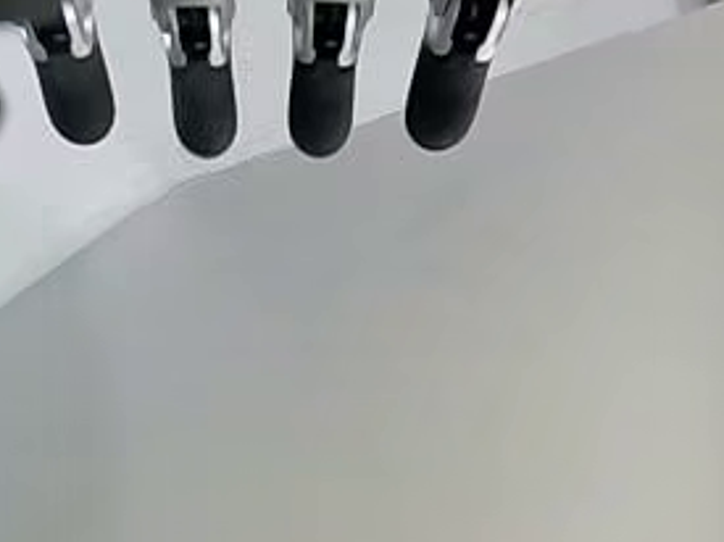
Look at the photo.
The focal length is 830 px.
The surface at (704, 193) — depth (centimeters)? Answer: 32
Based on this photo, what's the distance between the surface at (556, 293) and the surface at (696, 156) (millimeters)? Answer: 89
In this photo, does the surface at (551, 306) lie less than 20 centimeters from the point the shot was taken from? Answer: Nope
